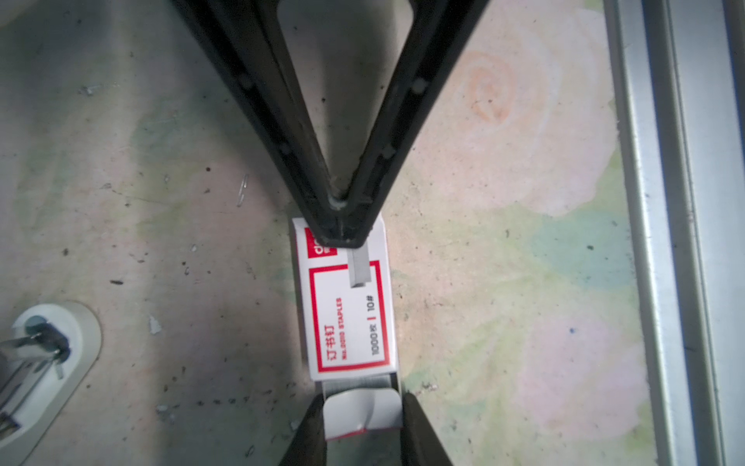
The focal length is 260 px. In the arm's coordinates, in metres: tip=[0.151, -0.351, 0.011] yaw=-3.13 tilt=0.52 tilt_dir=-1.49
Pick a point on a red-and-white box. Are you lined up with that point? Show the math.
Red-and-white box: at (350, 329)
Spot straight below the gripper: (360, 405)
Error right in the picture ≈ -0.004 m
Error up in the picture ≈ 0.027 m
Picture right, in the arm's axes = (cos(yaw), sin(yaw)) = (cos(-3.13), sin(-3.13)) = (-1.000, -0.012)
Picture up, in the arm's axes = (-sin(yaw), cos(yaw)) = (0.012, -1.000)
Move = error right · picture right + error up · picture up = -0.004 · (-1.000, -0.012) + 0.027 · (0.012, -1.000) = (0.004, -0.027) m
Target = tip + move = (0.151, -0.351) + (0.004, -0.027) = (0.155, -0.378) m
Distance to move = √(0.004² + (-0.027)²) = 0.027 m
Lined up (within 0.02 m)? 0.027 ≥ 0.02, so no
